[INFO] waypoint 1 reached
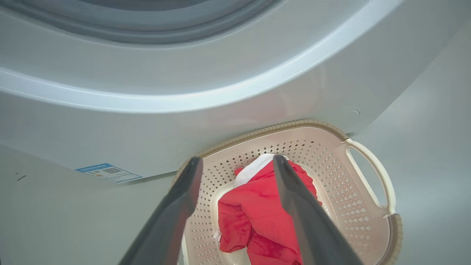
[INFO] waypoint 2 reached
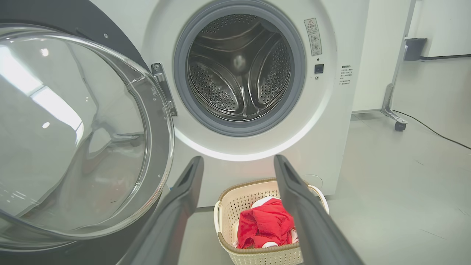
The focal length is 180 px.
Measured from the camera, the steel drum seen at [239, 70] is 74 cm away.
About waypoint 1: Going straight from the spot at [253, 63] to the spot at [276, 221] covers 20 cm.
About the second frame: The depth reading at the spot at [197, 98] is 48 cm.
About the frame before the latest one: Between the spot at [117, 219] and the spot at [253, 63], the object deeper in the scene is the spot at [117, 219].
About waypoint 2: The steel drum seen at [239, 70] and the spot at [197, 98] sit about 33 cm from each other.
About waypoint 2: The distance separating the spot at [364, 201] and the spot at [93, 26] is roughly 89 cm.
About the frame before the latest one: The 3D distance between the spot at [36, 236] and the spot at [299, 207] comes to 45 cm.
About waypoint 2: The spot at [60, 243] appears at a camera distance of 21 cm.
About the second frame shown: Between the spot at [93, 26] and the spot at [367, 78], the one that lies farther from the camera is the spot at [367, 78].
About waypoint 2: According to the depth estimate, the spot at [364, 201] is 65 cm from the camera.
